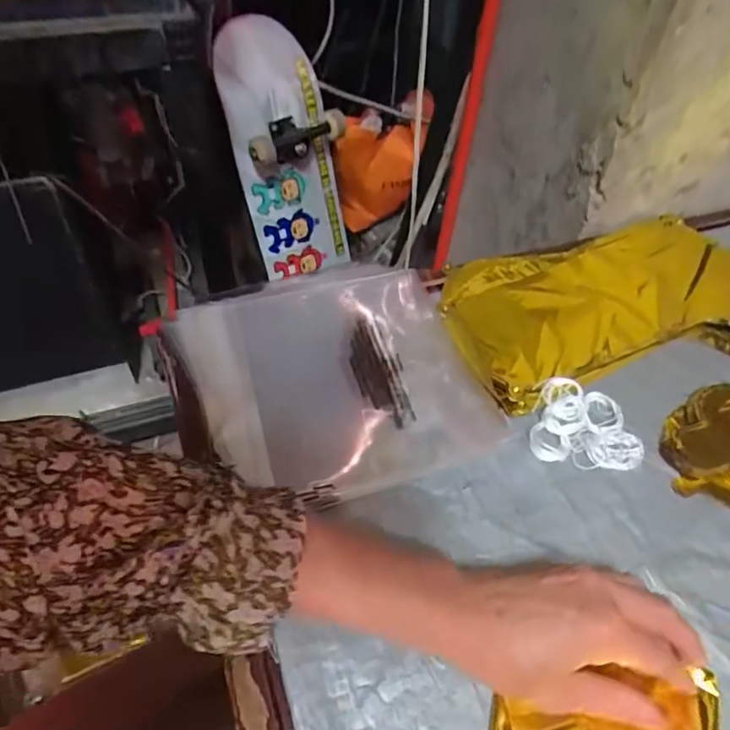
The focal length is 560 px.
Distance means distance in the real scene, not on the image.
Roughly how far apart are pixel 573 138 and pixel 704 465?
0.39 metres

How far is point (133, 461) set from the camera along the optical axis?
0.968 feet

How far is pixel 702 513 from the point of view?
0.43 m

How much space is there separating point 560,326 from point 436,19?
1.54 meters

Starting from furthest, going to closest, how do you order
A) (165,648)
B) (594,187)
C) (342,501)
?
(165,648)
(594,187)
(342,501)

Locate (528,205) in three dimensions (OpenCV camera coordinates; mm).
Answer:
(210, -204, 724)

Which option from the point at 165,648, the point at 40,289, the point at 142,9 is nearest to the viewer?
the point at 142,9

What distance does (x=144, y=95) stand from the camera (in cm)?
107.8

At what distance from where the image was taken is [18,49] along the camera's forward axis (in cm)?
82.5

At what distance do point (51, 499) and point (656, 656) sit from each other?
1.104 feet

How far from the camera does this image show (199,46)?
0.74 m

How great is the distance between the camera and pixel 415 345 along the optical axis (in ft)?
1.71

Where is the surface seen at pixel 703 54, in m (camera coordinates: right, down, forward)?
(0.321, -0.294, 0.535)

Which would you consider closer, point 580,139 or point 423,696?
point 423,696

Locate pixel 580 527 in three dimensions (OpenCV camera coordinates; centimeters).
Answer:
(15.9, 11.9, 41.5)

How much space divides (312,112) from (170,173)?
0.42 meters

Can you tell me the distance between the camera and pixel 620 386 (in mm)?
511

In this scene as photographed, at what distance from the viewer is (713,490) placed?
442 mm

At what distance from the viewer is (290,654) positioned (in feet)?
1.10

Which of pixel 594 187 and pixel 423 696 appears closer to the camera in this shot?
pixel 423 696

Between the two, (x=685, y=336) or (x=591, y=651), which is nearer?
(x=591, y=651)

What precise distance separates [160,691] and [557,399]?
754mm

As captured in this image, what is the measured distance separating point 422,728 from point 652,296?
471mm
